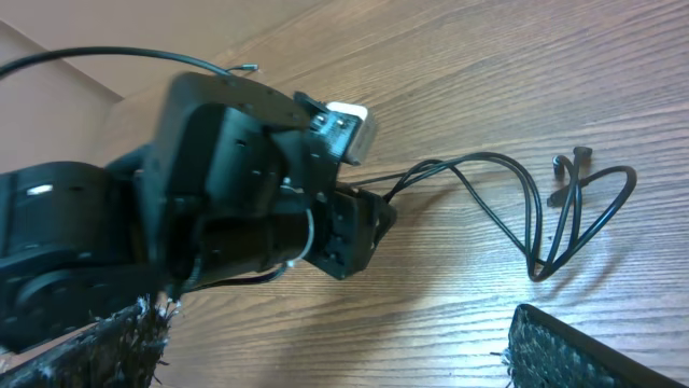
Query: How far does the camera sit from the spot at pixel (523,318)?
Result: 90 millimetres
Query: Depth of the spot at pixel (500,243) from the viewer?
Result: 342 millimetres
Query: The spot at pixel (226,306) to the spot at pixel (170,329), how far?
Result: 118 millimetres
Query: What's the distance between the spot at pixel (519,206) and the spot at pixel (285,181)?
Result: 259 millimetres
